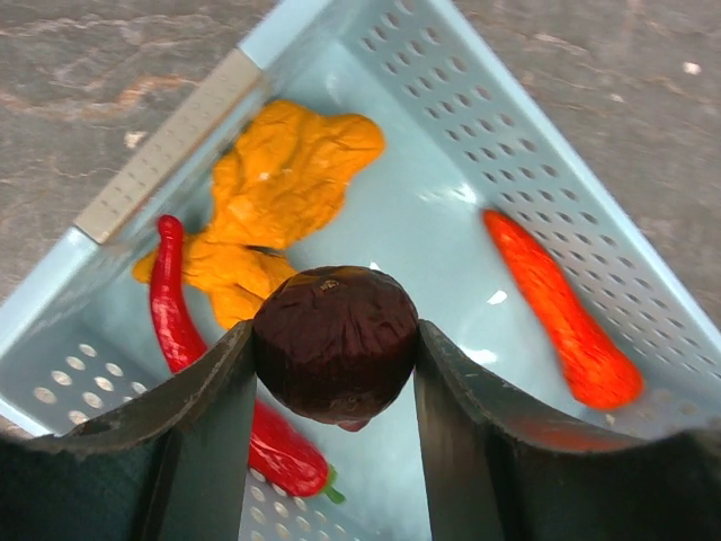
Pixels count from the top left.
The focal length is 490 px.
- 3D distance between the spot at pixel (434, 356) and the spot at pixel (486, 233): 180 millimeters
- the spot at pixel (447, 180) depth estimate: 269 millimeters
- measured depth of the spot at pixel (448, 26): 176 millimeters
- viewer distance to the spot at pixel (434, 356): 112 millimeters
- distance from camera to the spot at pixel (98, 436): 66 millimeters
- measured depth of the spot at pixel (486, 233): 279 millimeters
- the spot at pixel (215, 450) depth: 88 millimeters
